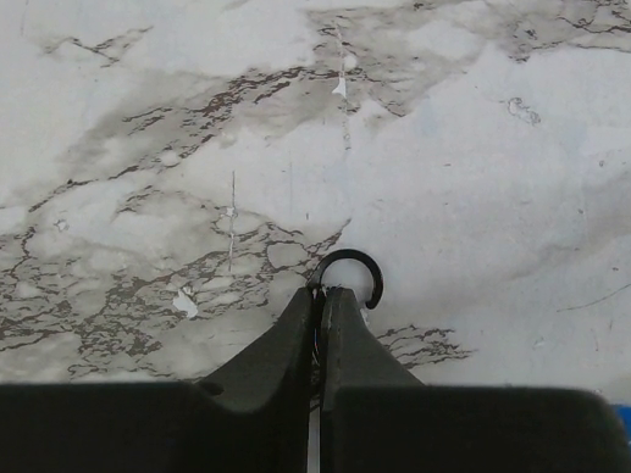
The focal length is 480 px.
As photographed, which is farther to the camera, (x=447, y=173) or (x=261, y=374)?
(x=447, y=173)

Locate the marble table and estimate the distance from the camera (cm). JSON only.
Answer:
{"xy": [501, 88], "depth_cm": 15.7}

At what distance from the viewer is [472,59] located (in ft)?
0.52

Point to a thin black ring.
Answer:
(349,254)

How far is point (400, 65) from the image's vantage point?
158 mm

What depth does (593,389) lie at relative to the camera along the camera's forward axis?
151 millimetres

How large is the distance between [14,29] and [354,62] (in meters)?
0.11

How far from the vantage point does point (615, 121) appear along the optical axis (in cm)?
15.6

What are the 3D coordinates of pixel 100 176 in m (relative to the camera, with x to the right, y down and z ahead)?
(-0.068, -0.019, 0.156)

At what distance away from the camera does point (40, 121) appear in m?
0.16

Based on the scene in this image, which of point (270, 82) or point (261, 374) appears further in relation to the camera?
point (270, 82)

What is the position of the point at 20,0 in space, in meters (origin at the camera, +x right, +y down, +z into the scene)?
(-0.095, -0.076, 0.159)

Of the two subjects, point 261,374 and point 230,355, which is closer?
point 261,374

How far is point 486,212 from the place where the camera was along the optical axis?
0.15 metres

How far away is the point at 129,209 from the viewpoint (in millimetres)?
155

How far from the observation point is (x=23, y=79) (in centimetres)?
15.8

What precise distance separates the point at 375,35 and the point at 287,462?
138mm

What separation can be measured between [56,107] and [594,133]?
0.582 feet

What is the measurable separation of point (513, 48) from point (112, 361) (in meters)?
0.17
